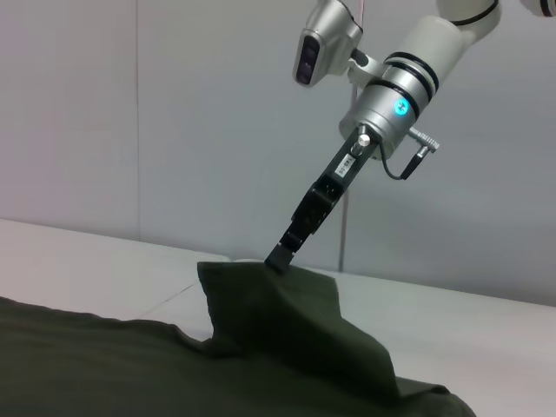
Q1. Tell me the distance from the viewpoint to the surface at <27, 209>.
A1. Roughly 103.4 cm.

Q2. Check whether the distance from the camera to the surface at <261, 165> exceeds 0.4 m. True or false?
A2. true

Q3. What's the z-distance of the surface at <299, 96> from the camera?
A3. Roughly 81.2 cm.

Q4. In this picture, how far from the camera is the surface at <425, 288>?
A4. It's roughly 77.7 cm from the lens.

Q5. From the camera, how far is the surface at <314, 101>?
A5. The camera is 80.5 cm from the surface at <314, 101>.

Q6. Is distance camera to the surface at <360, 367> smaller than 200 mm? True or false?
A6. false

